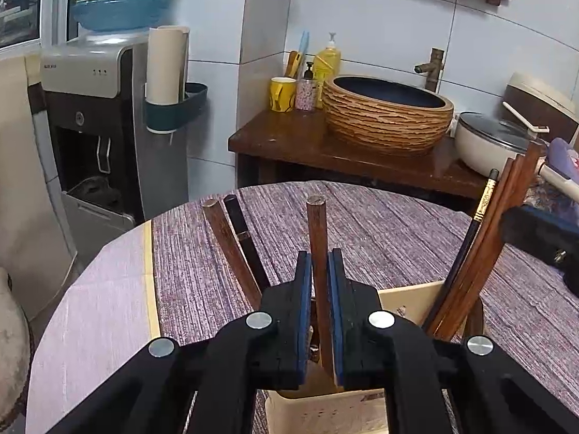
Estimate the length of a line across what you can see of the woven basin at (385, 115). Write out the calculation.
Physical size ≈ 33.8 cm
Edge pixels: (322, 104), (447, 131)
Size in the image = √((447 − 322)² + (131 − 104)²) = 128 px
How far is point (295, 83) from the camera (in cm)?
100.9
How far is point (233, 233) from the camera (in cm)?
13.8
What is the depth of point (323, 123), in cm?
96.1
